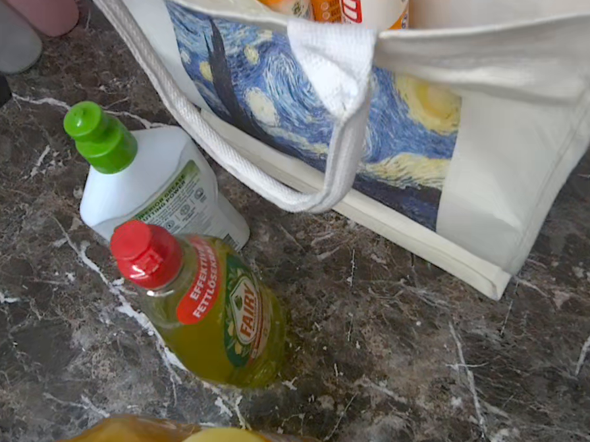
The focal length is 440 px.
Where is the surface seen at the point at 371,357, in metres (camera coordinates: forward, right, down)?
(0.371, 0.069, 0.112)

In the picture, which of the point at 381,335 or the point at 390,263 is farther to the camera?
the point at 390,263

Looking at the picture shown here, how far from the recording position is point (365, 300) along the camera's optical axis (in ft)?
1.294

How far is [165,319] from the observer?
0.825ft

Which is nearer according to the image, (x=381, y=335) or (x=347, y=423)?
(x=347, y=423)

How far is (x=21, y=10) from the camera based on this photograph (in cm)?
59.5

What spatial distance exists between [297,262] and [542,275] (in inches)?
8.83

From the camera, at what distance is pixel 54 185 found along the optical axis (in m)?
0.529

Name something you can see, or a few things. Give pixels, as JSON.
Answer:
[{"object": "drooping rope handle", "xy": [342, 150]}]

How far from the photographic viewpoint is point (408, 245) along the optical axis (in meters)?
0.394

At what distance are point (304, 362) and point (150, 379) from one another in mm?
143

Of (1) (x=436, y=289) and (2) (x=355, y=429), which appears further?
(1) (x=436, y=289)

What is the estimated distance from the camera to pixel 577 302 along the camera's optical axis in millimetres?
352

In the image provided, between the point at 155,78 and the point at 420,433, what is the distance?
31.2 cm

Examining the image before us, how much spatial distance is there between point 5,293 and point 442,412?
1.450 ft

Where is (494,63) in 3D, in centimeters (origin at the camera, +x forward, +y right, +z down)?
(16.5, 7.6, -5.5)

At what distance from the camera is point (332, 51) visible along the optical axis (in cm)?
16.7

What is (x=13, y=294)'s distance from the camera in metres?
0.478
